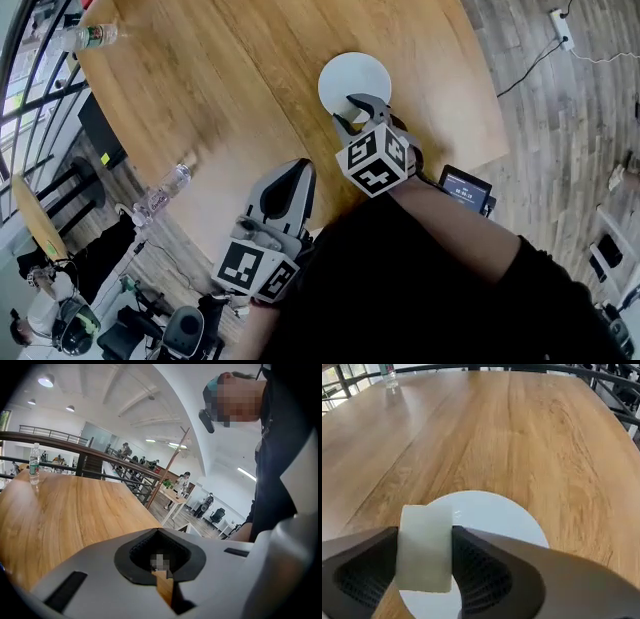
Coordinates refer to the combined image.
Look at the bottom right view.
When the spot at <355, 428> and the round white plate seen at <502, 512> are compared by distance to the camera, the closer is the round white plate seen at <502, 512>.
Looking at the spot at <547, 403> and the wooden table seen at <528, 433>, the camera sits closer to the wooden table seen at <528, 433>.
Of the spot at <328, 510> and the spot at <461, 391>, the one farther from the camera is the spot at <461, 391>.
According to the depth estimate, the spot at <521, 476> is 23.1 cm from the camera.
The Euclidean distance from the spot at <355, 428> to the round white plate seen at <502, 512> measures 40.6 cm.
